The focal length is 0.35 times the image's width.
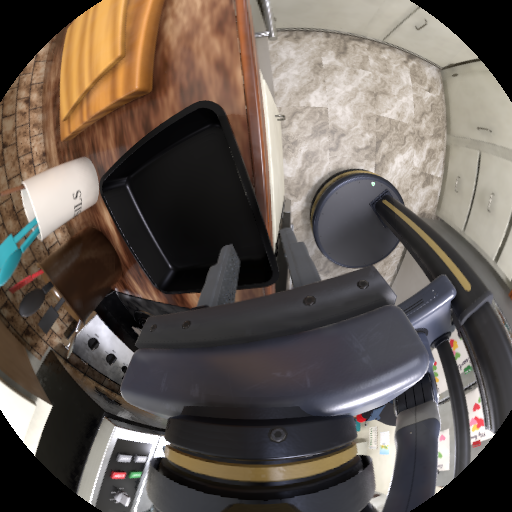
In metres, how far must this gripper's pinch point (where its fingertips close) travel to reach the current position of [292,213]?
1.060

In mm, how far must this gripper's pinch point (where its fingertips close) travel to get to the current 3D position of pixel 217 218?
115

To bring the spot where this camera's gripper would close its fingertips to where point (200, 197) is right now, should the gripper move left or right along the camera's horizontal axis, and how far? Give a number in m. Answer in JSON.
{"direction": "left", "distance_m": 0.079}

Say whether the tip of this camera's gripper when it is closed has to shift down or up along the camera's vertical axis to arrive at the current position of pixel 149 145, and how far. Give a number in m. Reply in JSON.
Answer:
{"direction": "up", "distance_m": 0.124}

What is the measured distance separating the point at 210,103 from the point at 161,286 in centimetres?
29.4

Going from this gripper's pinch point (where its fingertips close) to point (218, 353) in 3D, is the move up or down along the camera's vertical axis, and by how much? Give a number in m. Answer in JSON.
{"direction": "down", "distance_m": 0.040}

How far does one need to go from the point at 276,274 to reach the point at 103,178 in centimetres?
28.9

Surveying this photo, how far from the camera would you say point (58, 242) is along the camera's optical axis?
32.2cm

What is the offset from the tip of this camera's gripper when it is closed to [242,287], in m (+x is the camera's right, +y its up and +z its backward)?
(-0.021, -0.052, -0.089)

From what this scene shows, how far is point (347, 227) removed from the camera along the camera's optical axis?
868mm

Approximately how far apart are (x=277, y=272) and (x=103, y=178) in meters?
0.288

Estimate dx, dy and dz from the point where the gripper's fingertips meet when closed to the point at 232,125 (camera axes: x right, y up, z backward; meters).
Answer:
(-0.030, 0.144, -0.015)

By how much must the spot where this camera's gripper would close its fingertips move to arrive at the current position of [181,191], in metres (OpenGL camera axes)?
(-0.108, 0.083, -0.073)

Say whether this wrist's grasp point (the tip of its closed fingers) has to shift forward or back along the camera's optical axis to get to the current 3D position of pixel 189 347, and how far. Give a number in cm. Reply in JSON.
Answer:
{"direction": "back", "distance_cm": 9.6}

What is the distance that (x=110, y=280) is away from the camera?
324 mm

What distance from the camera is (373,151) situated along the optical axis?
2.612ft

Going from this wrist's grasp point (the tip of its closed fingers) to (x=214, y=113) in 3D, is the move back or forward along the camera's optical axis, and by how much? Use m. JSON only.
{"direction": "back", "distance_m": 0.023}

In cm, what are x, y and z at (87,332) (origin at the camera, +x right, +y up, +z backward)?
(-52.4, -23.8, -34.6)

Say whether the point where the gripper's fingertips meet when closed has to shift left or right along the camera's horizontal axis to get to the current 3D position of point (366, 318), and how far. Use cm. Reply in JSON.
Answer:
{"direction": "right", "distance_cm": 3.1}

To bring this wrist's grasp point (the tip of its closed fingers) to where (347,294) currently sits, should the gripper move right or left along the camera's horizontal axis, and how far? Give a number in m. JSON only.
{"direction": "right", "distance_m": 0.029}
